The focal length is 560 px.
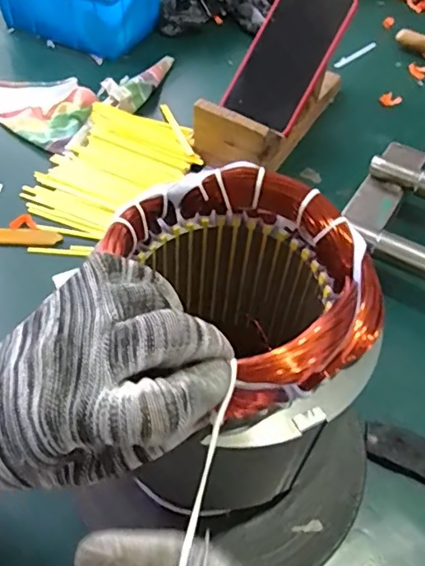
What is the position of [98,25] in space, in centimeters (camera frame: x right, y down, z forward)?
(-13.9, -31.3, 66.1)

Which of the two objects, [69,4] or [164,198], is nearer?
[164,198]

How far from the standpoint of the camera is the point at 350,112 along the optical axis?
635 mm

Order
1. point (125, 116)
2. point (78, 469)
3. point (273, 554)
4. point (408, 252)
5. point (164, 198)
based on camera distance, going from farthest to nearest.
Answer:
1. point (125, 116)
2. point (408, 252)
3. point (273, 554)
4. point (164, 198)
5. point (78, 469)

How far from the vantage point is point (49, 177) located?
54.6 cm

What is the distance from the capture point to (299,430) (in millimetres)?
254

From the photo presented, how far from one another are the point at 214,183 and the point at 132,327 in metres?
0.12

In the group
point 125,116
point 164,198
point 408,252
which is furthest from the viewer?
point 125,116

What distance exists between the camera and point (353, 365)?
27.4 centimetres

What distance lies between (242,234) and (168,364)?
135mm

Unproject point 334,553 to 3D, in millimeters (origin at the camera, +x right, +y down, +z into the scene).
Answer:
(75, 166, 350)

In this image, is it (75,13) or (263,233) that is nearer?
(263,233)

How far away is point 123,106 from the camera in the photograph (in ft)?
1.96

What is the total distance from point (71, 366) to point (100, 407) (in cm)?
2.1

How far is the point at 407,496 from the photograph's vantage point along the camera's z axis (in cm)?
37.2

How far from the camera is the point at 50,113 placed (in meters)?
0.59

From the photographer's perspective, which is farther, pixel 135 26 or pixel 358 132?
pixel 135 26

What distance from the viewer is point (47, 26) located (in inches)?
27.14

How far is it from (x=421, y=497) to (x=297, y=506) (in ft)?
0.28

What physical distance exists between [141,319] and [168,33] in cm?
61.2

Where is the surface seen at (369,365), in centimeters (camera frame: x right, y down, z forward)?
(7.6, 4.0, 27.4)

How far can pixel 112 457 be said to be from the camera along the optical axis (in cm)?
22.6

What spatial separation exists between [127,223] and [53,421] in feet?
0.37
